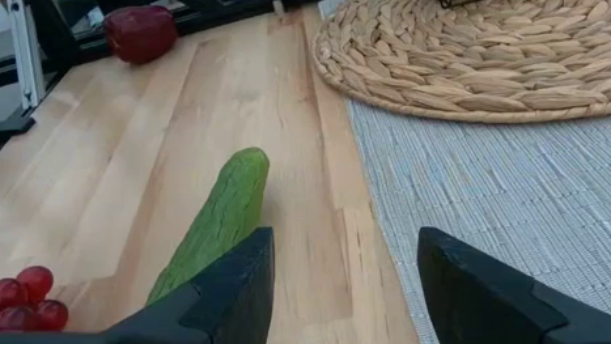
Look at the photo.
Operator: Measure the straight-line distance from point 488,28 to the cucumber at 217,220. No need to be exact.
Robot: I'd say 28 centimeters.
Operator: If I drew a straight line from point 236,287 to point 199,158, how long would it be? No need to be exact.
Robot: It's about 27 centimeters.
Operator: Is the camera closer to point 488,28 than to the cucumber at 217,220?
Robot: No
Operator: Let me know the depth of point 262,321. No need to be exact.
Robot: 9 centimeters from the camera.
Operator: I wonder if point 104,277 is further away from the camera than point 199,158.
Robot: No
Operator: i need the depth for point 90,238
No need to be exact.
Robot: About 29 centimeters from the camera.
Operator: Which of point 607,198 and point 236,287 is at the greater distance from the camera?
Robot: Point 607,198 sits farther back.
